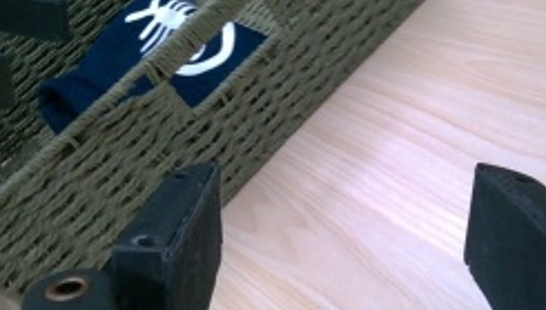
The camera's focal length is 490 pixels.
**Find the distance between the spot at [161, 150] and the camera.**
29.9 centimeters

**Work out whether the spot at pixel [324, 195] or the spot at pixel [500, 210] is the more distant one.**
the spot at pixel [324, 195]

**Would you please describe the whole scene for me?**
A woven basket stands on a pale wood-grain surface, with a dark blue fabric item bearing a white design inside it. Two dark gripper fingers reach in from the lower left and the right edge of the view, with nothing held between them.

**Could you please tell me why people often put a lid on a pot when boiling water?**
A lid traps heat, so the water comes to the boil faster.

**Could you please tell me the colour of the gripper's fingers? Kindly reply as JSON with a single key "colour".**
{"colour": "black"}

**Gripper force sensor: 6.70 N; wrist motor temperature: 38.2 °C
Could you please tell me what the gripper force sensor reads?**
6.70 N

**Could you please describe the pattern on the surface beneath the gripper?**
It has a light wood-grain pattern with soft, streaky lines.

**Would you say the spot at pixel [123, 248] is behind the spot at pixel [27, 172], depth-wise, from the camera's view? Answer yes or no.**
no

